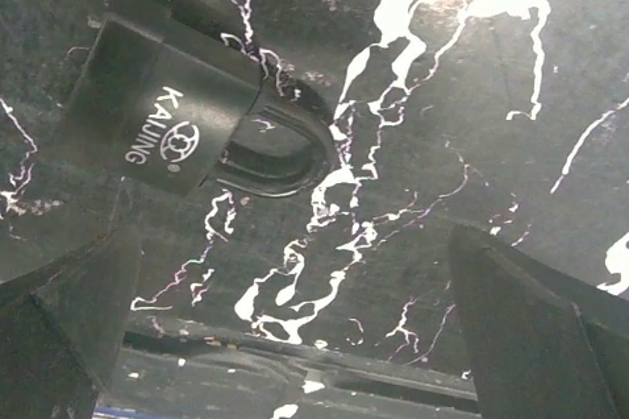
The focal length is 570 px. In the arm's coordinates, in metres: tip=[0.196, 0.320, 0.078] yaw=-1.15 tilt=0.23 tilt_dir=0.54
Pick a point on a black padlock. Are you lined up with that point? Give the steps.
Black padlock: pixel (175, 115)
Where the gripper would land: (278, 134)
Error right in the image ≈ -0.029 m
Error up in the image ≈ 0.015 m
Image right, in the arm's axes = (cos(yaw), sin(yaw)) = (cos(-1.15), sin(-1.15)) = (0.408, -0.913)
Image up, in the arm's axes = (-sin(yaw), cos(yaw)) = (0.913, 0.408)
Move = error right × image right + error up × image up = -0.029 × (0.408, -0.913) + 0.015 × (0.913, 0.408) = (0.002, 0.033) m
New position = tip + move = (0.196, 0.320) + (0.002, 0.033) = (0.198, 0.353) m
Distance to move = √(0.002² + 0.033²) = 0.033 m
Lined up (within 0.02 m)? 0.033 ≥ 0.02, so no
